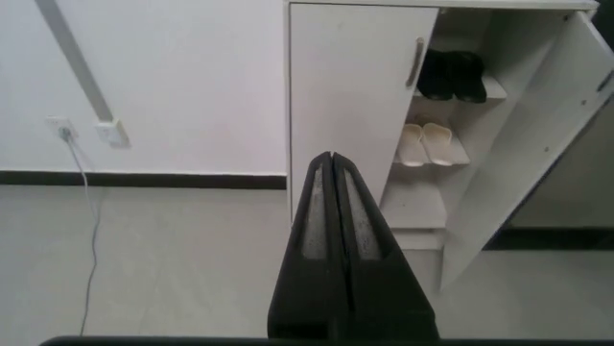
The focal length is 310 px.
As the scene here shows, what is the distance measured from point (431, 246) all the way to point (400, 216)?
192 mm

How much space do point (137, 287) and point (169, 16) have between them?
801 millimetres

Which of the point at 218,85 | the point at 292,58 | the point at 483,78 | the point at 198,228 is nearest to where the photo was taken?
the point at 292,58

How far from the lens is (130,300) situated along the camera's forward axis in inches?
37.68

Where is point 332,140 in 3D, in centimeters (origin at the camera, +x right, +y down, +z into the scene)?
(6.1, -8.1, 71.2)

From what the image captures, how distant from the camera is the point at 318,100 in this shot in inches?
24.84

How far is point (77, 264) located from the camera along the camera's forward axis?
3.376 ft

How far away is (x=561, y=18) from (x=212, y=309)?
1.089 m

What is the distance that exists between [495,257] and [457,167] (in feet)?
1.312

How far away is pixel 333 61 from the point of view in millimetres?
570

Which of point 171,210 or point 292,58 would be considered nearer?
point 292,58

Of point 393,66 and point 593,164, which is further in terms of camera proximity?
point 593,164

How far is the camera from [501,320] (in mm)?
959

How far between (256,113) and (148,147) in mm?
421

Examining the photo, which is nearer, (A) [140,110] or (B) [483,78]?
(B) [483,78]

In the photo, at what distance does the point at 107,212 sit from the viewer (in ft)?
3.795

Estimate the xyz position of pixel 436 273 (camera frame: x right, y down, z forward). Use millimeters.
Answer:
(441, 327, 1052)

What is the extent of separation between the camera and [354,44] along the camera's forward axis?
0.551 meters

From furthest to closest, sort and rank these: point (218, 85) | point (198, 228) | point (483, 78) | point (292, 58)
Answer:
point (198, 228) > point (218, 85) > point (483, 78) > point (292, 58)

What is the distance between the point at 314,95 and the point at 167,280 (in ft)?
2.536

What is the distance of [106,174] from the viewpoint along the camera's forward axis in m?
1.190

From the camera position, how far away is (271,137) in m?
1.078

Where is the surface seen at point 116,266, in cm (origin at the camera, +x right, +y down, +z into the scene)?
(-62.3, 29.7, 102.7)
